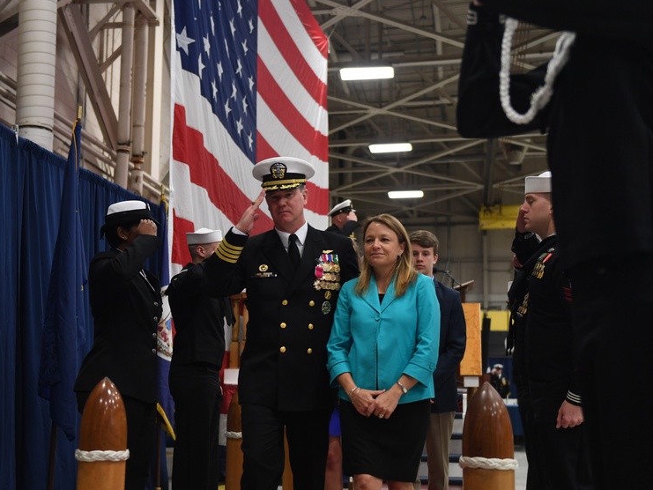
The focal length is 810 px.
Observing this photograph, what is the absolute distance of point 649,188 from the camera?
1163 millimetres

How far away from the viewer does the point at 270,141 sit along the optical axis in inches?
239

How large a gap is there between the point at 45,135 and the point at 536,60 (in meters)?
9.43

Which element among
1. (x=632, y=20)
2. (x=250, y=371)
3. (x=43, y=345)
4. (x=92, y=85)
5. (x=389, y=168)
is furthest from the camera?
(x=389, y=168)

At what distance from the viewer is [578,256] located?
1.19 m

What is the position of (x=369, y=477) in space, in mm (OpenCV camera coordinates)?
(151, 813, 2819)

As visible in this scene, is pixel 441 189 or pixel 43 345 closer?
pixel 43 345

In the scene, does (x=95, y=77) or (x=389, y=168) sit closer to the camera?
(x=95, y=77)

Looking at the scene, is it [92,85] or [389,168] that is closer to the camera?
[92,85]

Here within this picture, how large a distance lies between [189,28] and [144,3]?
3.84m

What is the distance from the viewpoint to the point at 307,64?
7.38 m

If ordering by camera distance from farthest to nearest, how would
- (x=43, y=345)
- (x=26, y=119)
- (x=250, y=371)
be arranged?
(x=26, y=119) > (x=43, y=345) > (x=250, y=371)

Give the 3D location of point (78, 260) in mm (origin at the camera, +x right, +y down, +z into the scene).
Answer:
(-1285, 80, 4122)

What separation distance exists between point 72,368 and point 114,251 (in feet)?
2.65

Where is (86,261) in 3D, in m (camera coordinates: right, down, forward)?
(-1.60, 0.11, 5.31)

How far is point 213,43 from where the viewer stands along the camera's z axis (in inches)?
189

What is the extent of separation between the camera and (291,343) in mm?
2936

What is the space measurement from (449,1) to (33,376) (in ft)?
36.2

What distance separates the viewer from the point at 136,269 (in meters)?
3.32

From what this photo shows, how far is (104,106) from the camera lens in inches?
318

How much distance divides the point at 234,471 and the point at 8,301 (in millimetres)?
1687

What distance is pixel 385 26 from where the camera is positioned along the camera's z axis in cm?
1491

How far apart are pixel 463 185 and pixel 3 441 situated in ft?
62.3
